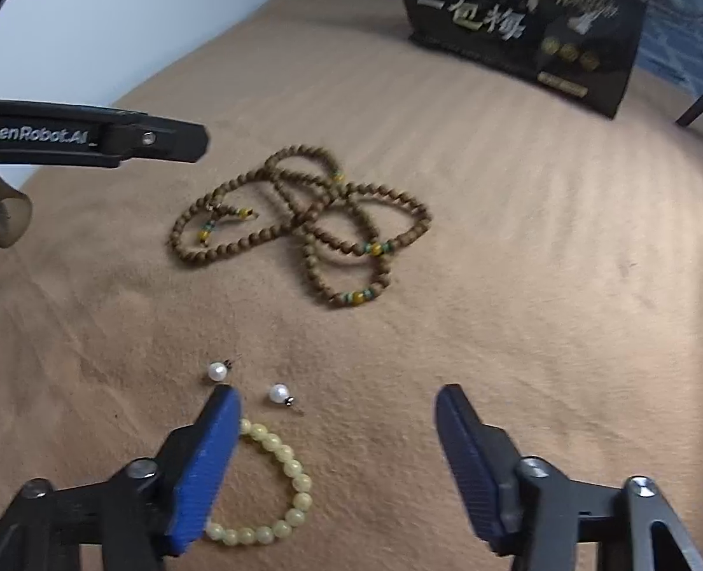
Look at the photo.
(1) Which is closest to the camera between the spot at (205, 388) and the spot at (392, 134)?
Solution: The spot at (205, 388).
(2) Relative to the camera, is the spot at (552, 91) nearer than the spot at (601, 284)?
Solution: No.
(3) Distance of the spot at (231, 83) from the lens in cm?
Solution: 32 centimeters.
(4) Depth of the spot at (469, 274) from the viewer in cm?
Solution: 19 centimeters.
